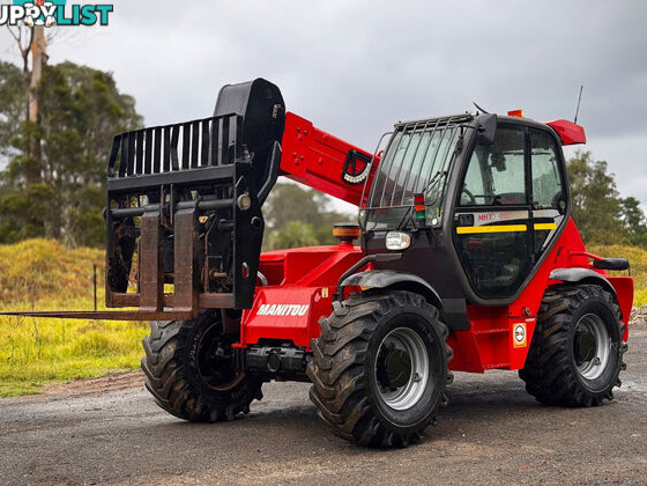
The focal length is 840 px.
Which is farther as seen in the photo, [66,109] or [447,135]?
[66,109]

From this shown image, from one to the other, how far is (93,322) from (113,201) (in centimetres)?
987

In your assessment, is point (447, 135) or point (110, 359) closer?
point (447, 135)

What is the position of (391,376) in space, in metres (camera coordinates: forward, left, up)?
(6.59, -0.53, -1.04)

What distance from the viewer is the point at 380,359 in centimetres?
659

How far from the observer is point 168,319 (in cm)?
668

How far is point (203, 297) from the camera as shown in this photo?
6.84 meters

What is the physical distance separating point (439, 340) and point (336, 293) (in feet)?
3.02

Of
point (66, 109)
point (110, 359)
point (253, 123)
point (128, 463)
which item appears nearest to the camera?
point (128, 463)

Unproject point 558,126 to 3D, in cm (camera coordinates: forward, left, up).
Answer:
(870, -244, 120)

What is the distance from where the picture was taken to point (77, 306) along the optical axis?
23062mm

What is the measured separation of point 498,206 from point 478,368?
149 centimetres

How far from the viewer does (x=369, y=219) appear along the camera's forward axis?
7837mm

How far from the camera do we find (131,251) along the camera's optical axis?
750 cm

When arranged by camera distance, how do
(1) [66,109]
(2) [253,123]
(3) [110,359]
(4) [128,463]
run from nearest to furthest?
(4) [128,463] → (2) [253,123] → (3) [110,359] → (1) [66,109]

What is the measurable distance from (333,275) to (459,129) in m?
1.74

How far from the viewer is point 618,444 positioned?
6.35 meters

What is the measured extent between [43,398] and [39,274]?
20.0 metres

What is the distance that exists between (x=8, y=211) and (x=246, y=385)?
101ft

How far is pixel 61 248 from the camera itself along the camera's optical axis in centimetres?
3215

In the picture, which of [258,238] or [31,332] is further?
[31,332]

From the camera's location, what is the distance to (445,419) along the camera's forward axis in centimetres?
769

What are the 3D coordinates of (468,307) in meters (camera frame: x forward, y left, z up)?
(7.72, -1.33, -0.59)
